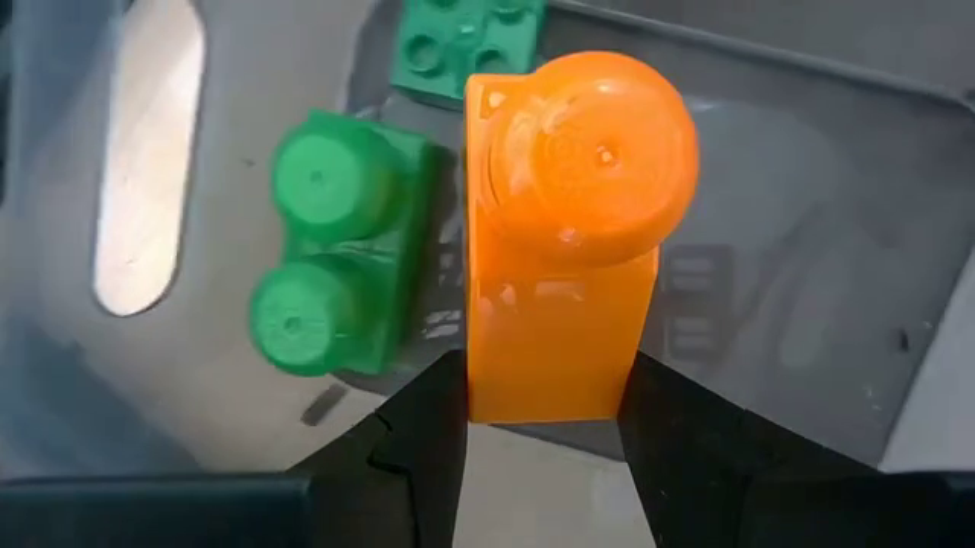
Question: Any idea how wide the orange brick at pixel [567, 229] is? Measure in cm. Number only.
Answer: 2.8

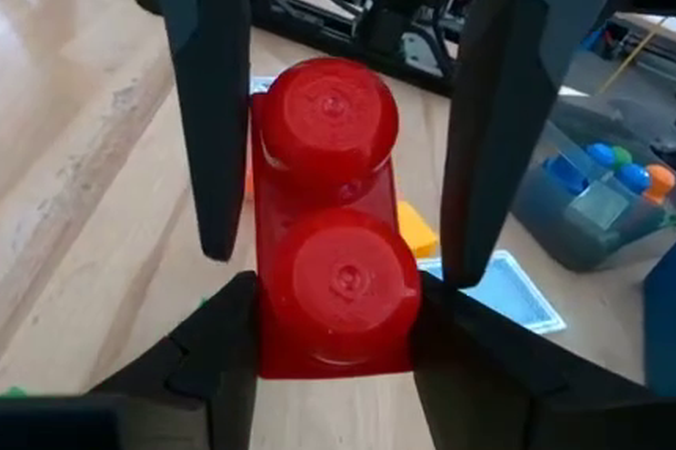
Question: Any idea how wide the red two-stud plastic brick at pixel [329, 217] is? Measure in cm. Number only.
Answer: 2.8

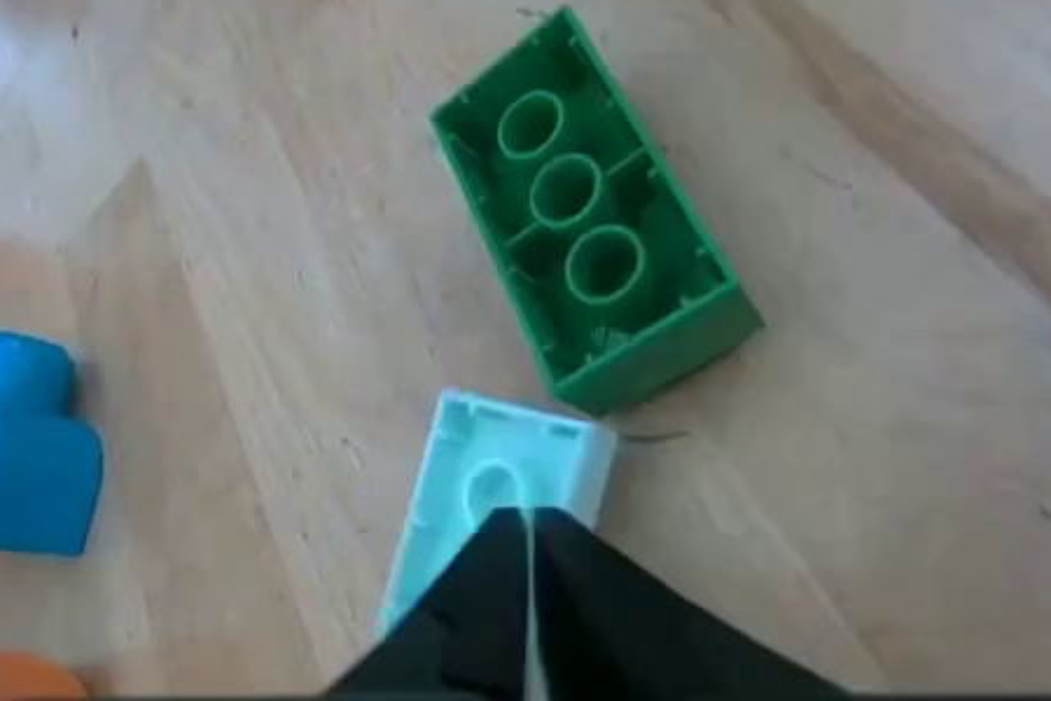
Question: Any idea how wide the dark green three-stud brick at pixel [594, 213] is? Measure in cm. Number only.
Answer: 3.0

